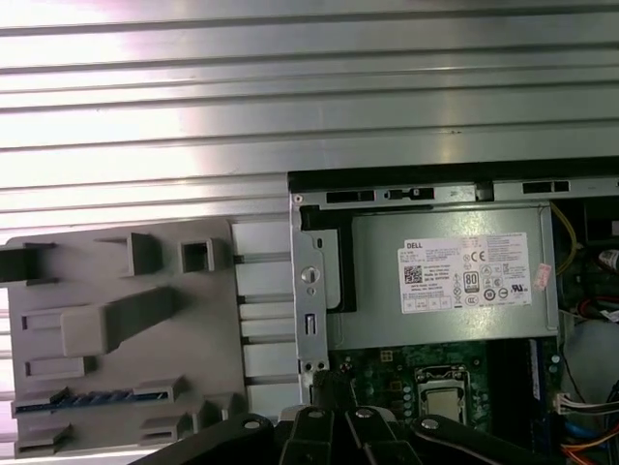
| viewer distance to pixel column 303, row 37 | 38.5 centimeters. |
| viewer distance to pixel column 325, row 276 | 20.9 centimeters. |
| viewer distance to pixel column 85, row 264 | 36.5 centimeters. |
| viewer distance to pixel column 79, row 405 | 34.1 centimeters. |
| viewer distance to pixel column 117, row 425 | 36.3 centimeters. |
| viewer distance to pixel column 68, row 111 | 37.9 centimeters. |
